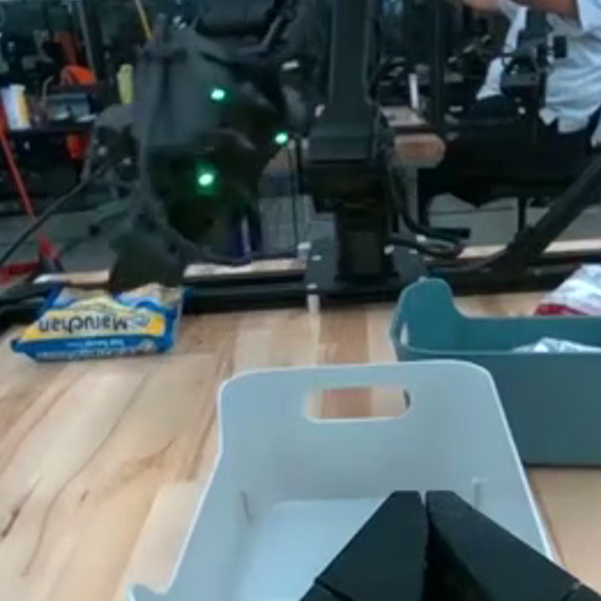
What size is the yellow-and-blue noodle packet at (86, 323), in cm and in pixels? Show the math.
Physical size ≈ 12.8 cm
Endpoints: (30, 325), (175, 321)
Size in the image = √((175 − 30)² + (325 − 321)²) = 145 px
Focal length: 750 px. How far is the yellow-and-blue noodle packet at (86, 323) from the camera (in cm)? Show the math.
Distance from the camera = focal length × physical size ÷ size in the image = 750 × 12.8 ÷ 145 = 66.2 cm
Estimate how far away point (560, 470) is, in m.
0.44
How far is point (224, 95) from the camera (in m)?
0.49
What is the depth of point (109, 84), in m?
4.29
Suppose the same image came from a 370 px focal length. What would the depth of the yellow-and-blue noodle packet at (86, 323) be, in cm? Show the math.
Distance from the camera = focal length × physical size ÷ size in the image = 370 × 12.8 ÷ 145 = 32.7 cm
